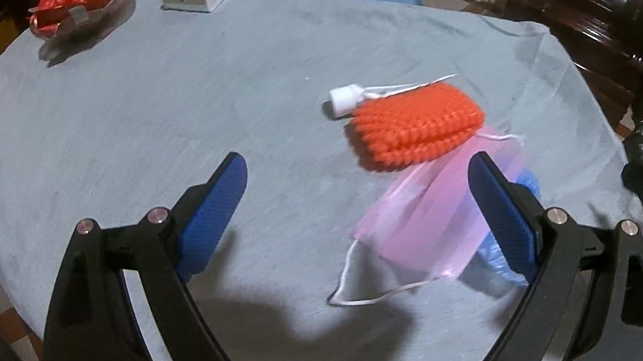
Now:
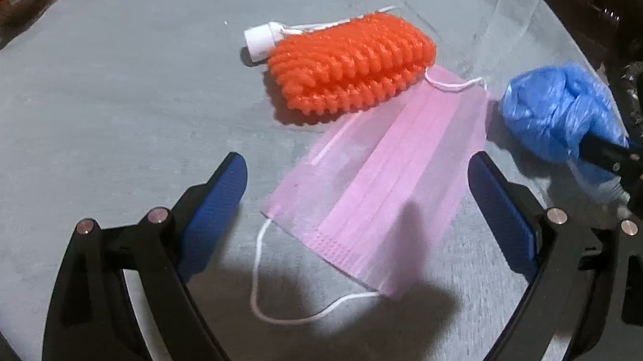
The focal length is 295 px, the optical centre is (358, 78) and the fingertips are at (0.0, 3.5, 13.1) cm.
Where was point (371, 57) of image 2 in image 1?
[439, 124]
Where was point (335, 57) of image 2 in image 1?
[412, 124]
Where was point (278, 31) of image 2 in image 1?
[359, 93]
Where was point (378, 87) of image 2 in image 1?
[440, 144]
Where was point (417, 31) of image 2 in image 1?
[471, 102]
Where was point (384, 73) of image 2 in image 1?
[447, 135]
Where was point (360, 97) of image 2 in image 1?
[427, 152]
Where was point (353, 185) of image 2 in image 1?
[419, 216]
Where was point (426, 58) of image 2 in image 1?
[477, 123]
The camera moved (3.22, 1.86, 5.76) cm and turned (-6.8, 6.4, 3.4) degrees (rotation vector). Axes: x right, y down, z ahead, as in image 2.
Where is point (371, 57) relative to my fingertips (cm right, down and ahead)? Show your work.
Same point in image 1: (439, 124)
Lens distortion: too large to triangulate
Depth by eye ≈ 18.7 cm
Right of the camera = (x − centre x) × depth ÷ focal length = (371 − 358) × 18.7 ÷ 295 = 0.8 cm
Down from the camera = (y − centre y) × depth ÷ focal length = (57 − 78) × 18.7 ÷ 295 = -1.3 cm
Offset = (right, down, depth) − fingertips = (0.8, -1.3, 18.7) − (0.0, 3.5, 13.1) = (0.8, -4.8, 5.6) cm
Between the fingers? no
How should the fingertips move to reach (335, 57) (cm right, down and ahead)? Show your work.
Same point in image 1: (412, 124)
Lens distortion: small
Corrected for the turn = (412, 124) rotated by (6.8, -6.4, -3.4) degrees = (380, 86)
Shift in x = 380 − 335 = 45 px
Pixels from centre = 380 − 358 = 22 px
Depth = (focal length × move right − pixels from centre × move ahead) ÷ shift = (295 × 3.22 − 22 × 5.76) ÷ 45 = (949.9 − 126.72) ÷ 45 = 823.18 ÷ 45 = 18.3 cm
Right of the camera = (x − centre x) × depth ÷ focal length = (335 − 358) × 18.3 ÷ 295 = -1.4 cm
Down from the camera = (y − centre y) × depth ÷ focal length = (57 − 78) × 18.3 ÷ 295 = -1.3 cm
Offset = (right, down, depth) − fingertips = (-1.4, -1.3, 18.3) − (0.0, 3.5, 13.1) = (-1.4, -4.8, 5.2) cm
Between the fingers? no
